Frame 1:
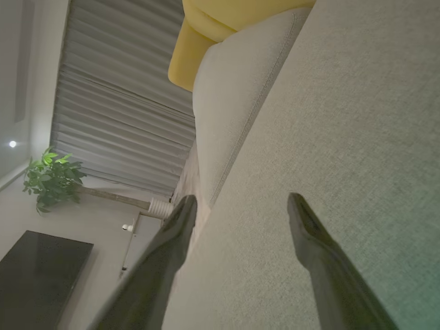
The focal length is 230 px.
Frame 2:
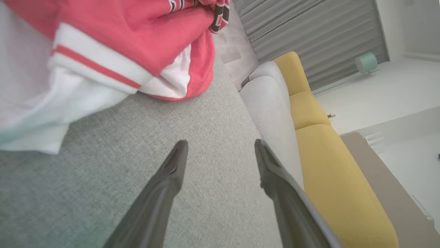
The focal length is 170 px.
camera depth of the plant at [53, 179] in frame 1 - 2.95 m.
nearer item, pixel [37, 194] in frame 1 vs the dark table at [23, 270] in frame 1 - The dark table at [23, 270] in frame 1.
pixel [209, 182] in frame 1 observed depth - 0.63 m.
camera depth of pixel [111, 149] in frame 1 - 3.81 m.
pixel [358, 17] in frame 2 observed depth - 2.64 m.
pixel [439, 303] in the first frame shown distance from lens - 0.08 m.
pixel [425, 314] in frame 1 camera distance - 0.08 m.
